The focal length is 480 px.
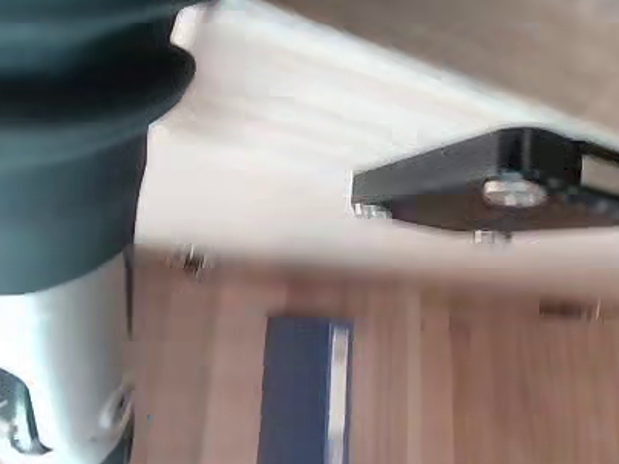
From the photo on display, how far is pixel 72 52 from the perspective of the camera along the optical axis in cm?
5.4

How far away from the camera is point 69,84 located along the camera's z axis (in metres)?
0.056

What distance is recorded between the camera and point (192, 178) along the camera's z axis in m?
0.144

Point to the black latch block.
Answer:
(520, 187)

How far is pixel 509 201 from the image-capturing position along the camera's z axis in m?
0.118

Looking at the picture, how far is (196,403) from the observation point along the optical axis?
53.3cm

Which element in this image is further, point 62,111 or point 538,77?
point 538,77

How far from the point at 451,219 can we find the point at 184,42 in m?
0.090

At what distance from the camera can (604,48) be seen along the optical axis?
10.8 cm

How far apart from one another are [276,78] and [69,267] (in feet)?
0.165

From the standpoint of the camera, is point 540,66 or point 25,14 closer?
point 25,14

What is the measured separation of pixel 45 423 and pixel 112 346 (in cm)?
2.4

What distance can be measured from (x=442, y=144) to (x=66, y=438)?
10.9cm

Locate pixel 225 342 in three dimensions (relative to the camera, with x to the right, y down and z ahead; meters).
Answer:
(-0.097, 0.128, 0.556)

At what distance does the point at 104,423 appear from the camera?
0.111 meters

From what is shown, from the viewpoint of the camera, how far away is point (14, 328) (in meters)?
0.082

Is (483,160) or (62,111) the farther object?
(483,160)

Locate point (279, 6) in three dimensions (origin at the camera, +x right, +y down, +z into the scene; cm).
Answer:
(-0.4, -3.3, 7.1)
